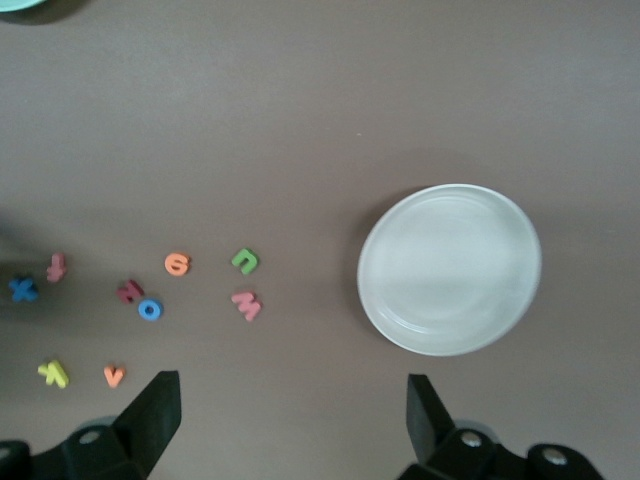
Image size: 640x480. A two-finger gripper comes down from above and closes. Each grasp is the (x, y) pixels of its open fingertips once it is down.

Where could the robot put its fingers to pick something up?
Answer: [[8, 287], [44, 287]]

